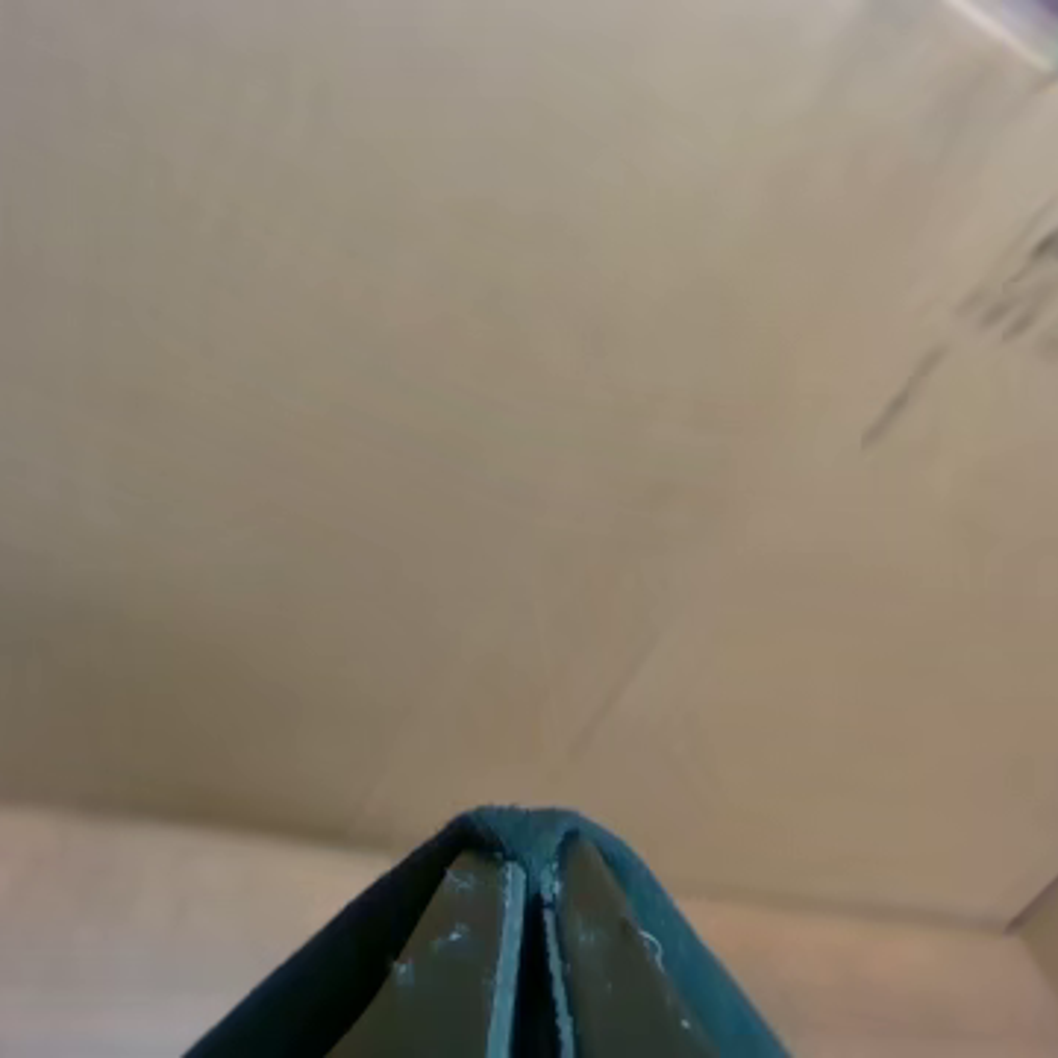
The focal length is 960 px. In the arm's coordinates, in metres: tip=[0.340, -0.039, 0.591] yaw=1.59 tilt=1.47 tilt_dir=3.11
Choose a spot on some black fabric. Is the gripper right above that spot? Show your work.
Black fabric: at (527, 841)
Going straight down, the gripper lands: below the picture
Offset right in the picture ≈ -0.005 m
Offset up in the picture ≈ -0.006 m (measured parallel to the ground, though from here the point appears above the landing spot)
Picture right, in the arm's axes = (cos(yaw), sin(yaw)) = (cos(1.59), sin(1.59)) = (-0.019, 1.000)
Picture up, in the arm's axes = (-sin(yaw), cos(yaw)) = (-1.000, -0.019)
Move = offset right × picture right + offset up × picture up = -0.005 × (-0.019, 1.000) + (-0.006) × (-1.000, -0.019) = (0.006, -0.005) m
Target = tip + move = (0.340, -0.039) + (0.006, -0.005) = (0.346, -0.044) m
Distance to move = √(0.006² + (-0.005)²) = 0.008 m
Lined up (within 0.02 m)? 0.008 < 0.02, so yes
